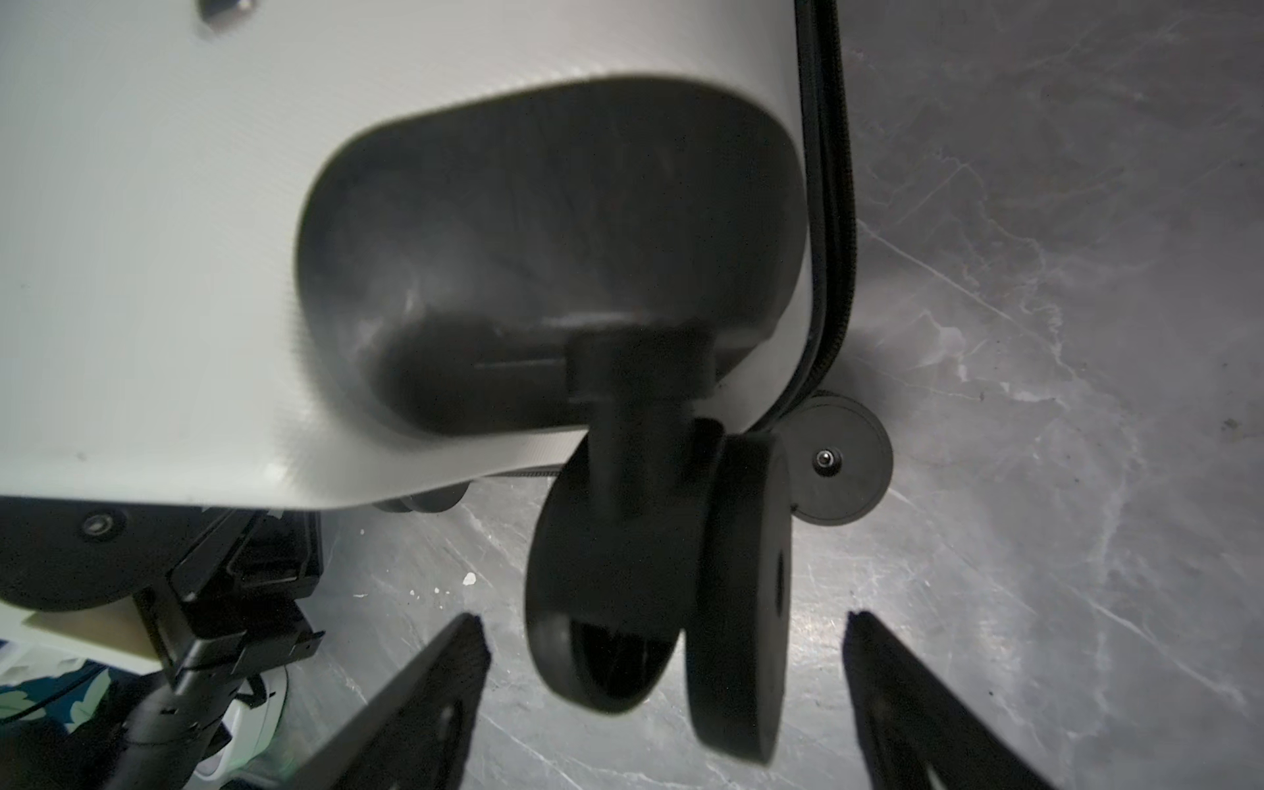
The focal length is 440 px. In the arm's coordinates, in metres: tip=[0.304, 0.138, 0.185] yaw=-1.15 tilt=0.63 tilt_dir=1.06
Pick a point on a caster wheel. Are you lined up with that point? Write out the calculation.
Caster wheel: at (739, 627)
Where the gripper would land if lowered straight down: (777, 483)
Offset right in the image ≈ 0.021 m, ignoring height (the point only appears left of the landing spot because of the viewpoint)
Offset up in the image ≈ 0.013 m, ignoring height (the point only appears below the landing spot because of the viewpoint)
Image right, in the arm's axes = (cos(yaw), sin(yaw)) = (cos(-1.15), sin(-1.15)) = (0.408, -0.913)
Image up, in the arm's axes = (-sin(yaw), cos(yaw)) = (0.913, 0.408)
Move = offset right * image right + offset up * image up = 0.021 * (0.408, -0.913) + 0.013 * (0.913, 0.408) = (0.020, -0.014) m
Target = tip + move = (0.304, 0.138) + (0.020, -0.014) = (0.324, 0.124) m
Distance to move = sqrt(0.020^2 + (-0.014)^2) = 0.024 m
Lined up (within 0.02 m)? 0.024 >= 0.02, so no
